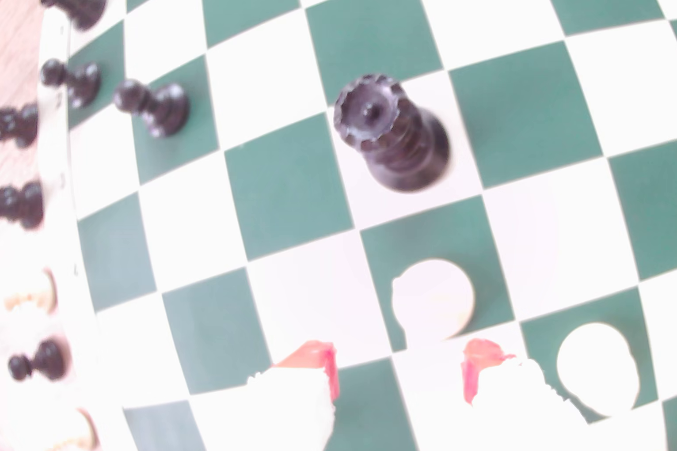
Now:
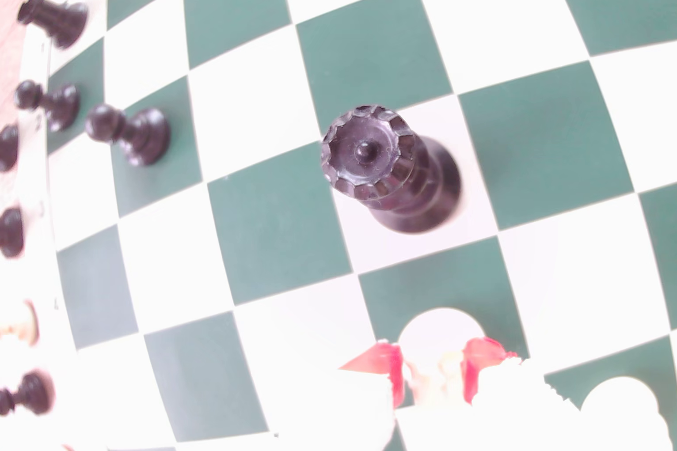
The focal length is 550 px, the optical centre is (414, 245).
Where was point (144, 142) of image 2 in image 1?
[166, 114]
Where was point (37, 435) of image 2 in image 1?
[52, 400]
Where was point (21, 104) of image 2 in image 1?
[47, 81]
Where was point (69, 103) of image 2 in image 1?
[91, 81]
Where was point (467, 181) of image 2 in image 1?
[455, 146]
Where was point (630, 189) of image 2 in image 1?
[600, 154]
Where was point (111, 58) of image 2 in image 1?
[131, 38]
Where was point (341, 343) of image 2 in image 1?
[344, 291]
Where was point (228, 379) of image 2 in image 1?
[240, 328]
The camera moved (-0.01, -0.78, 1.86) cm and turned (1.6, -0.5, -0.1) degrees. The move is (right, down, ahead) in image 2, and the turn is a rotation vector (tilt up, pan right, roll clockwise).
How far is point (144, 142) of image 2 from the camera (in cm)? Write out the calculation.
Same point in image 1: (166, 114)
Lens distortion: too large to triangulate
Estimated depth ≈ 14.4 cm
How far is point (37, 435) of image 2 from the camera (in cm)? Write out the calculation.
Same point in image 1: (52, 400)
Lens distortion: too large to triangulate
Estimated depth ≈ 16.3 cm
